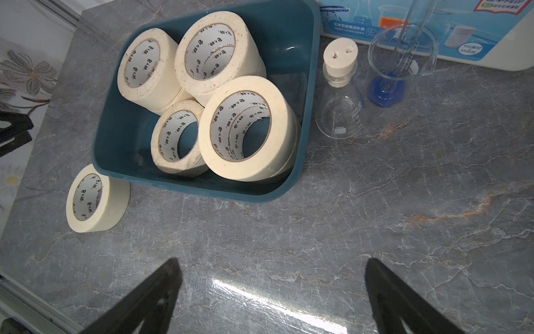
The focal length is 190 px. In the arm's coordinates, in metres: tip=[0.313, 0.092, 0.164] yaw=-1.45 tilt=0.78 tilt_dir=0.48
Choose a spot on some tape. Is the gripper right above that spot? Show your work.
Tape: at (184, 113)
Where the gripper would land: (313, 237)
Offset right in the image ≈ -0.197 m
Offset up in the image ≈ 0.179 m
Image right, in the arm's axes = (cos(yaw), sin(yaw)) = (cos(-1.45), sin(-1.45)) = (0.121, -0.993)
Image up, in the arm's axes = (-sin(yaw), cos(yaw)) = (0.993, 0.121)
Move = offset right × image right + offset up × image up = -0.197 × (0.121, -0.993) + 0.179 × (0.993, 0.121) = (0.154, 0.217) m
New position = tip + move = (0.313, 0.092) + (0.154, 0.217) = (0.467, 0.309) m
Length of the move = √(0.154² + 0.217²) = 0.266 m
Lined up (within 0.02 m)? 0.266 ≥ 0.02, so no
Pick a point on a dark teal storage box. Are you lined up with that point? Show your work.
Dark teal storage box: at (282, 22)
Where the gripper would land: (313, 237)
Offset right in the image ≈ -0.021 m
Offset up in the image ≈ 0.273 m
Image right, in the arm's axes = (cos(yaw), sin(yaw)) = (cos(-1.45), sin(-1.45)) = (0.121, -0.993)
Image up, in the arm's axes = (-sin(yaw), cos(yaw)) = (0.993, 0.121)
Move = offset right × image right + offset up × image up = -0.021 × (0.121, -0.993) + 0.273 × (0.993, 0.121) = (0.269, 0.054) m
New position = tip + move = (0.313, 0.092) + (0.269, 0.054) = (0.582, 0.146) m
Length of the move = √(0.269² + 0.054²) = 0.274 m
Lined up (within 0.02 m)? 0.274 ≥ 0.02, so no
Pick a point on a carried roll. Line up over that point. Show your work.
Carried roll: at (217, 54)
Where the gripper would land: (313, 237)
Offset right in the image ≈ -0.133 m
Offset up in the image ≈ 0.261 m
Image right, in the arm's axes = (cos(yaw), sin(yaw)) = (cos(-1.45), sin(-1.45)) = (0.121, -0.993)
Image up, in the arm's axes = (-sin(yaw), cos(yaw)) = (0.993, 0.121)
Move = offset right × image right + offset up × image up = -0.133 × (0.121, -0.993) + 0.261 × (0.993, 0.121) = (0.243, 0.164) m
New position = tip + move = (0.313, 0.092) + (0.243, 0.164) = (0.556, 0.256) m
Length of the move = √(0.243² + 0.164²) = 0.293 m
Lined up to begin with (within 0.02 m)? 0.293 ≥ 0.02, so no
